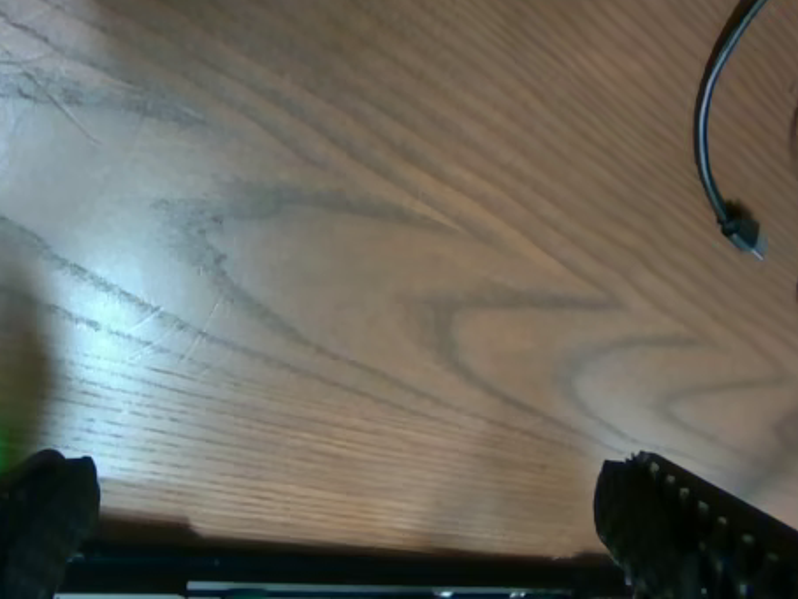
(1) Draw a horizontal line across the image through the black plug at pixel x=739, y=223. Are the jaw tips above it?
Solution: No.
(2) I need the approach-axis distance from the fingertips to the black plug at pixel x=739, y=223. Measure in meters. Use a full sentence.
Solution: In the gripper's forward direction, the gap from the tips to the black plug at pixel x=739, y=223 measures 0.185 m.
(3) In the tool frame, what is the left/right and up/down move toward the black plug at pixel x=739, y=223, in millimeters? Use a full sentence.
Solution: To line the gripper up with the black plug at pixel x=739, y=223 in its own frame, it should move 185 mm right and 21 mm down.
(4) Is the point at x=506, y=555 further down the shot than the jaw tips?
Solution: Yes.
